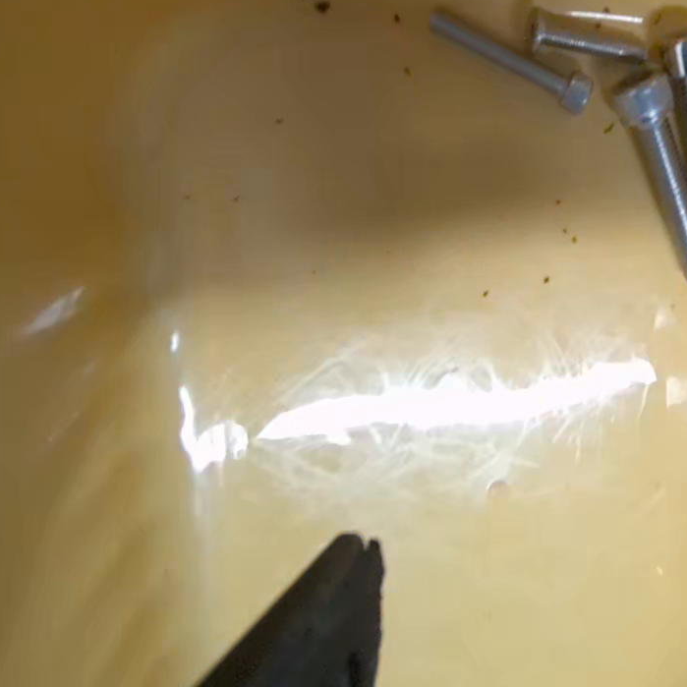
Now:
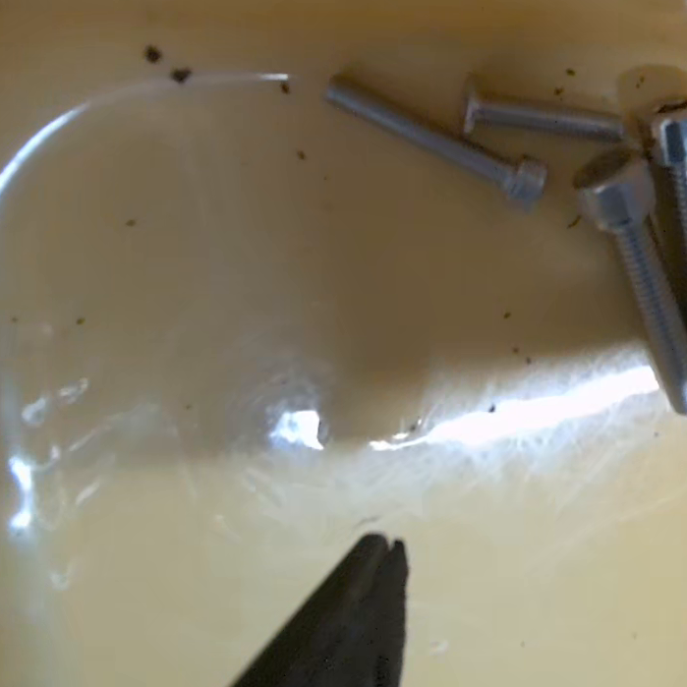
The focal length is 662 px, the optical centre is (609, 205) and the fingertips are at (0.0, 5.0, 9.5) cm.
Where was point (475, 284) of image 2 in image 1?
[535, 175]
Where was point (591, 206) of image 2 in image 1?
[624, 107]
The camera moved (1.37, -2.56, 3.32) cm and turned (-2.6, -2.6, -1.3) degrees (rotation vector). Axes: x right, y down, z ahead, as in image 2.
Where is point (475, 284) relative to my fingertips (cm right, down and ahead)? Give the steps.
Match in image 1: (535, 175)
Lens distortion: small
Corrected for the turn = (535, 175) rotated by (2.6, 2.6, 1.3) degrees = (566, 144)
Parallax in y = 144 - 284 = -140 px
Pixels from centre = 144 - 205 = -61 px
Depth = (focal length * move down - pixels from centre * move ahead) / parallax = (662 * (-2.56) - (-61) * 3.32) / (-140) = (-1694.72 - (-202.52)) / (-140) = -1492.2 / (-140) = 10.7 cm
Right of the camera = (x - centre x) * depth / focal length = (475 - 609) * 10.7 / 662 = -2.2 cm
Down from the camera = (y - centre y) * depth / focal length = (284 - 205) * 10.7 / 662 = 1.3 cm
From the fingertips = (right, down, depth) - fingertips = (-2.2, 1.3, 10.7) - (0.0, 5.0, 9.5) = (-2.2, -3.7, 1.2) cm
If I closed now, would that point be between the fingertips? no
